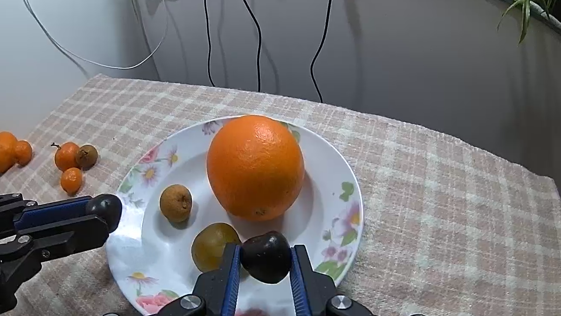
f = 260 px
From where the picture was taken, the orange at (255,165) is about 0.147 m away.
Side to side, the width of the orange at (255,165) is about 0.060 m.
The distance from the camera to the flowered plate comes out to 0.157 m.
